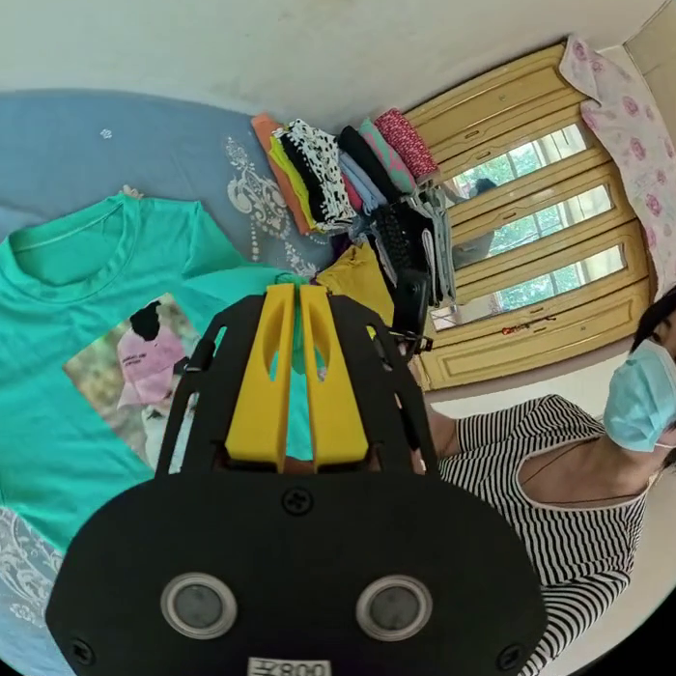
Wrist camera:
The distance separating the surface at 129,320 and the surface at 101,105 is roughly 54cm.
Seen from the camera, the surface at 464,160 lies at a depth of 143cm.
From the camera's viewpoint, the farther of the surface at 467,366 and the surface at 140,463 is the surface at 467,366.
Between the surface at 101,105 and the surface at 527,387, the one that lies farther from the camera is the surface at 527,387.
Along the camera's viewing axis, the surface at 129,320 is 40cm out.
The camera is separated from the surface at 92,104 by 29cm.
